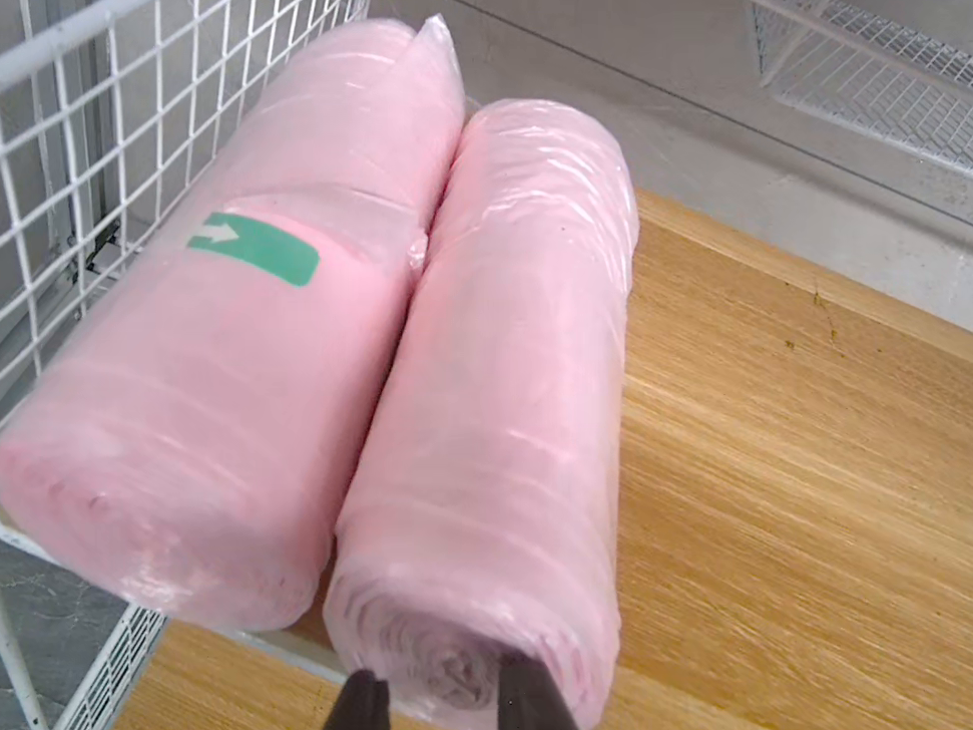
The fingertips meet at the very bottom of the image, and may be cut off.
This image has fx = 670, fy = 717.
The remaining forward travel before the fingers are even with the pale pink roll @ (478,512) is 0.8 centimeters.
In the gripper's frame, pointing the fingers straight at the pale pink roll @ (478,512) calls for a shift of 0.4 centimeters right and 2.7 centimeters up.
